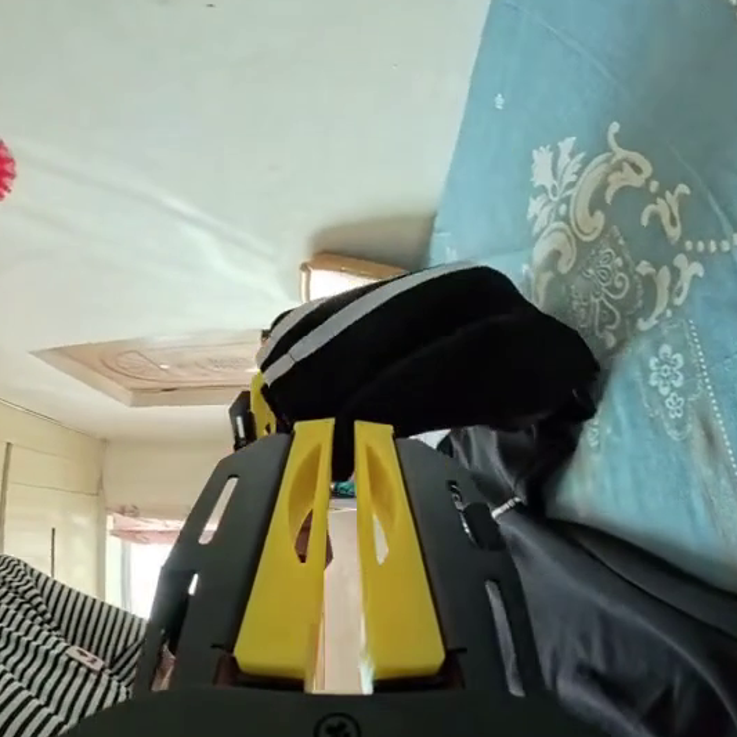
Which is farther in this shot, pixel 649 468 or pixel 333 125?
pixel 333 125

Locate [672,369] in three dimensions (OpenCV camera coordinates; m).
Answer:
(0.245, -0.009, 0.263)

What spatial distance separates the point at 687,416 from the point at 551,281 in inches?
10.67

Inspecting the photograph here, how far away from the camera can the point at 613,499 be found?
327 mm

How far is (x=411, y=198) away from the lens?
1004 millimetres

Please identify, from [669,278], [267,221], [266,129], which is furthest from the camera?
[267,221]

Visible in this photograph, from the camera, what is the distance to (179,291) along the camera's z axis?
4.424 ft

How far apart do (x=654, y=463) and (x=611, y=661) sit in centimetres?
19.0

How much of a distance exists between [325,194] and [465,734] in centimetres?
107.9

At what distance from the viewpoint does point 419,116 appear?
29.68 inches

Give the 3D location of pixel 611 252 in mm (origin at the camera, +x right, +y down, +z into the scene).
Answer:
(242, -124, 347)

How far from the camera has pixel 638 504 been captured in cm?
28.8

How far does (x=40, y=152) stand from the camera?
63.2 cm

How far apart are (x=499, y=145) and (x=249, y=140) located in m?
0.528

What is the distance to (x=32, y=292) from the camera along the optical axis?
1134 millimetres

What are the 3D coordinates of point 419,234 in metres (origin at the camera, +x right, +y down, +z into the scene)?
(0.155, -0.405, 1.151)

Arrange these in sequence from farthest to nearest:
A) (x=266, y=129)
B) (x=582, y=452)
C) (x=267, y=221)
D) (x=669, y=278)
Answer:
1. (x=267, y=221)
2. (x=266, y=129)
3. (x=582, y=452)
4. (x=669, y=278)

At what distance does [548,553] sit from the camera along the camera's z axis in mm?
408

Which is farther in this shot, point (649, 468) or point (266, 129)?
point (266, 129)

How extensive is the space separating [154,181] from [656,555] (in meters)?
1.143

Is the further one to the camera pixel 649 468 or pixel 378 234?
pixel 378 234

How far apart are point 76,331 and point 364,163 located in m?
1.479

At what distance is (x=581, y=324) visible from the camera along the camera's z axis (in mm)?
407
